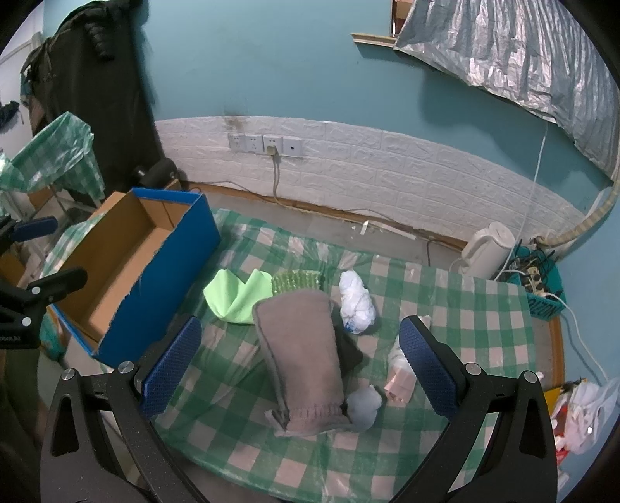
The camera's distance to point 192,130 is greater than its distance to point 192,96 by 15 centimeters.
Between the checked worktop at 446,310 and point 352,438, the one closer to the camera is point 352,438.
The camera is separated from point 146,122 by 91 centimeters.
Point 444,294 has a depth from the camera of 35 centimeters.
The distance of the checked worktop at 446,310 from point 289,122 is about 77 centimeters.
Between point 460,141 and point 289,122, the nearer to the camera turns out to be point 460,141.
